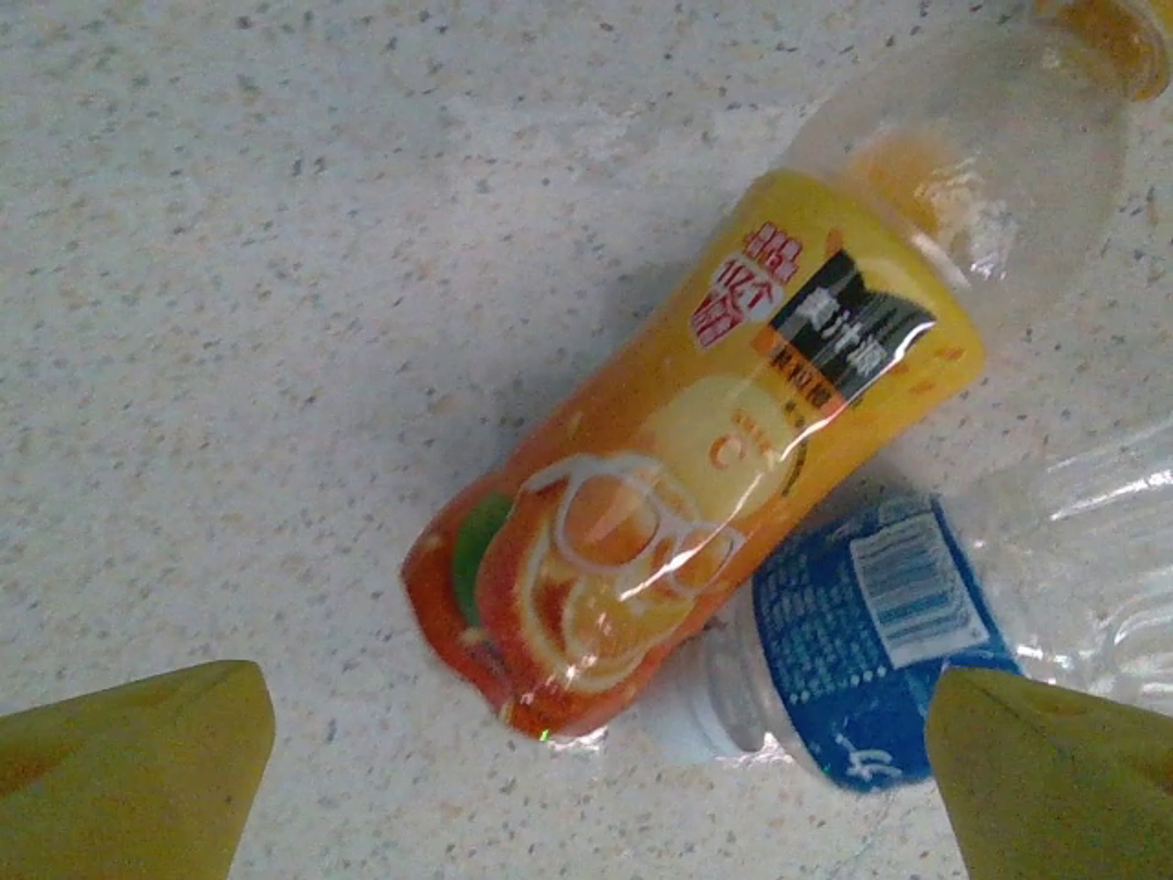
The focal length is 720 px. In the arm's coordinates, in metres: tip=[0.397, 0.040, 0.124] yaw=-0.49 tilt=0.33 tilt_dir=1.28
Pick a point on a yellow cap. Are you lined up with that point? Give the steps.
Yellow cap: pixel (1129, 32)
Spot straight below the gripper: (615, 573)
Offset right in the picture ≈ 0.099 m
Offset up in the picture ≈ 0.106 m
Picture right, in the arm's axes = (cos(yaw), sin(yaw)) = (cos(-0.49), sin(-0.49)) = (0.882, -0.471)
Picture up, in the arm's axes = (-sin(yaw), cos(yaw)) = (0.471, 0.882)
Move = offset right × picture right + offset up × picture up = 0.099 × (0.882, -0.471) + 0.106 × (0.471, 0.882) = (0.137, 0.047) m
New position = tip + move = (0.397, 0.040) + (0.137, 0.047) = (0.534, 0.087) m
Distance to move = √(0.137² + 0.047²) = 0.145 m
Lined up (within 0.02 m)? 0.145 ≥ 0.02, so no
